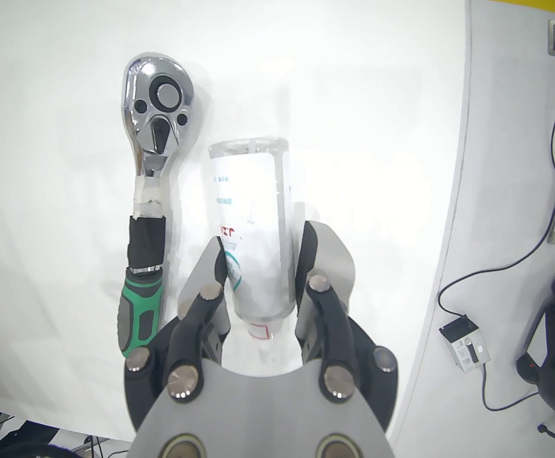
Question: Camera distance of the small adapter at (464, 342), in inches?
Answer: about 29.7 inches

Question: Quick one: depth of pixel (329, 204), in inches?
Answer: about 5.2 inches

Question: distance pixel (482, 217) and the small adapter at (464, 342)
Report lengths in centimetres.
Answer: about 48.0 centimetres

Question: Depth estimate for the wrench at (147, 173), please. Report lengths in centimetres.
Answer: about 11.3 centimetres

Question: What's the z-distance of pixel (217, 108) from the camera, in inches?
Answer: about 4.6 inches

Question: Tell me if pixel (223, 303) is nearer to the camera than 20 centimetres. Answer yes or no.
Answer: yes

